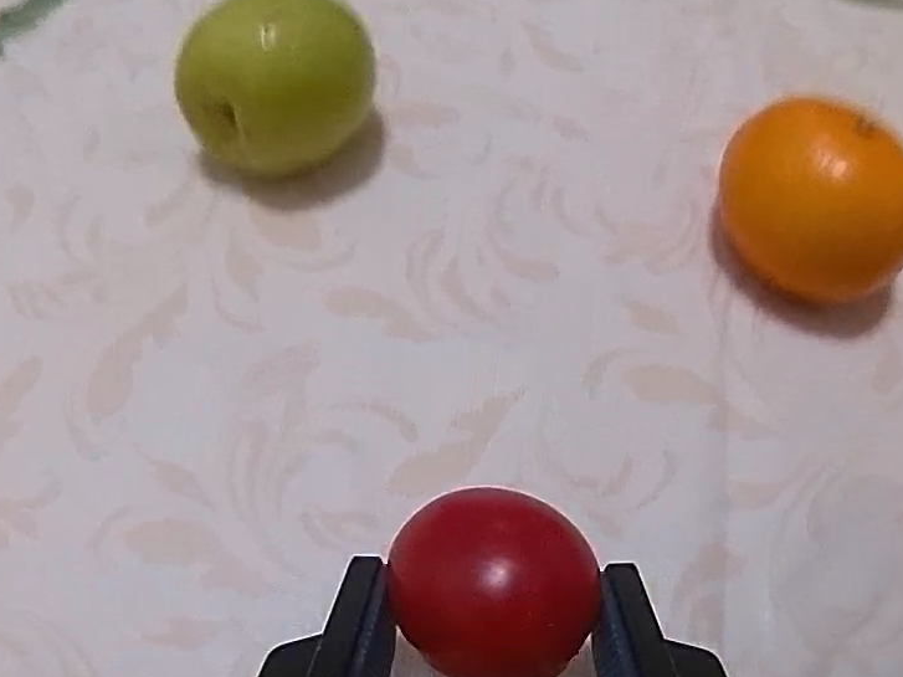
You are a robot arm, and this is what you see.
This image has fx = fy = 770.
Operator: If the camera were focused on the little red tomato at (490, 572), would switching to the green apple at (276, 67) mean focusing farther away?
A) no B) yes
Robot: B
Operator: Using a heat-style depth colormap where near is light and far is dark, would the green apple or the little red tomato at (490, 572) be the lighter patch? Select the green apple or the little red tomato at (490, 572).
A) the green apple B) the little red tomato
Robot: B
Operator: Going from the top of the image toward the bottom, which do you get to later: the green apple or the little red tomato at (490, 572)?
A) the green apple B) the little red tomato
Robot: B
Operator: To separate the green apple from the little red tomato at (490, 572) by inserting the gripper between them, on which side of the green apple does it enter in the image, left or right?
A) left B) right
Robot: B
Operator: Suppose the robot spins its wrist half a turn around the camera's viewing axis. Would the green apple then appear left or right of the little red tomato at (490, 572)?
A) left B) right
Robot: B
